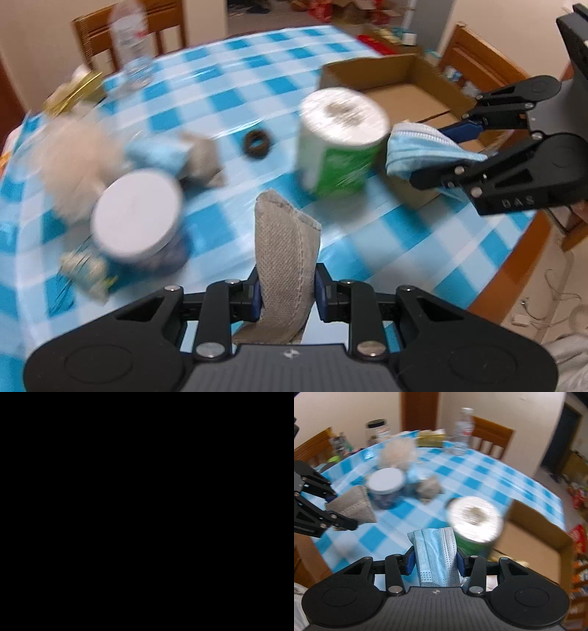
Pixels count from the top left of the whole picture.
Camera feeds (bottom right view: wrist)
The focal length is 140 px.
range the box at pixel (538, 539) to the sock at pixel (352, 506): 45.3 cm.
the blue face mask at pixel (435, 553) → the point at (397, 549) length: 20.2 cm.
range to the point at (544, 569): 26.0 cm.
the point at (339, 427) → the point at (544, 569) length: 148.4 cm.
the point at (438, 433) ↔ the point at (356, 538) distance: 57.2 cm.
farther-by the point at (434, 491) vs the blue face mask at pixel (435, 553): 26.4 cm.
